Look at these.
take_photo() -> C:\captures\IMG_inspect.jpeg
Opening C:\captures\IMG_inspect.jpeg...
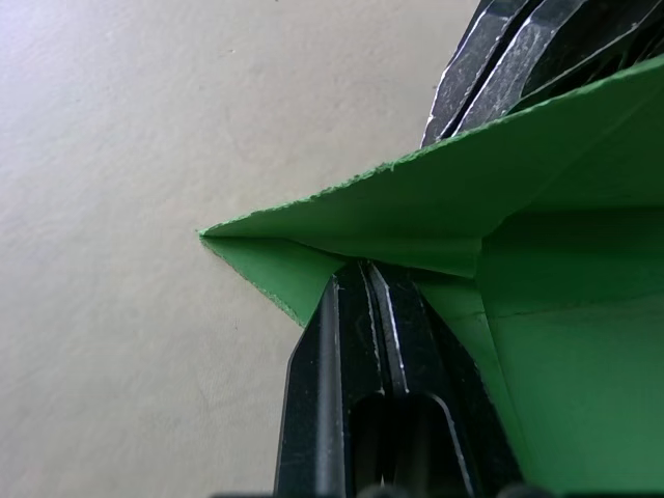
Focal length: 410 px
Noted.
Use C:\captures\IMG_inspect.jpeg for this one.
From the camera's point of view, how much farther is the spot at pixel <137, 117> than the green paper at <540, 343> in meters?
Around 0.04 m.
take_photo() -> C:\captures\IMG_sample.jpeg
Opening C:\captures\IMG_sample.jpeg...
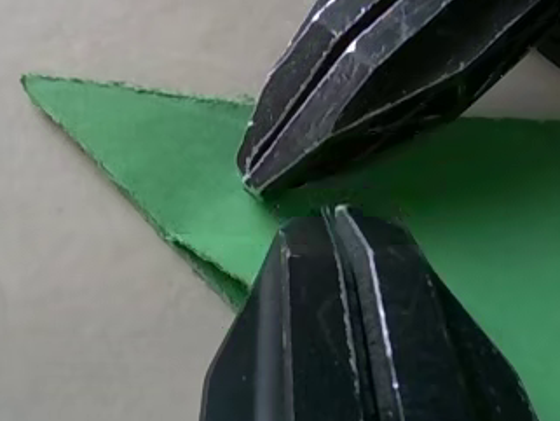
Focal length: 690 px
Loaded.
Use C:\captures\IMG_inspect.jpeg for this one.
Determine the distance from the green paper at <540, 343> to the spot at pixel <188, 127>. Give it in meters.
Around 0.12 m.
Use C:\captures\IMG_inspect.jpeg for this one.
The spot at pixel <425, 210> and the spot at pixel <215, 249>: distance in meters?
Around 0.06 m.
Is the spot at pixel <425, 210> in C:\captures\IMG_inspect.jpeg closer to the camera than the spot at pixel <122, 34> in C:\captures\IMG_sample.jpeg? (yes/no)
Yes.
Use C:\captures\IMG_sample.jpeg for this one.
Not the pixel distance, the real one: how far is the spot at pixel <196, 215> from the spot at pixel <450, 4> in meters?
Around 0.05 m.
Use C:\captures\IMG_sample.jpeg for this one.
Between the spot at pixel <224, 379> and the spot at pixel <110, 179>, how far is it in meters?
Around 0.07 m.
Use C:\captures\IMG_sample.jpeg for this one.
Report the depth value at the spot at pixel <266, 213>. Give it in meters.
Around 0.12 m.
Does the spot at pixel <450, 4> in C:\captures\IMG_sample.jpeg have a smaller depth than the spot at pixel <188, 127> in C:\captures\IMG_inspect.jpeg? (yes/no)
Yes.
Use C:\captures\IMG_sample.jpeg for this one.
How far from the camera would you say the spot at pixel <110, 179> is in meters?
Around 0.12 m.
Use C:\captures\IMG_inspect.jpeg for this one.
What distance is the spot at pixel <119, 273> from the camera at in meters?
Around 0.11 m.
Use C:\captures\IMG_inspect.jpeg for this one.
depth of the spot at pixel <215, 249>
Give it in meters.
Around 0.11 m.
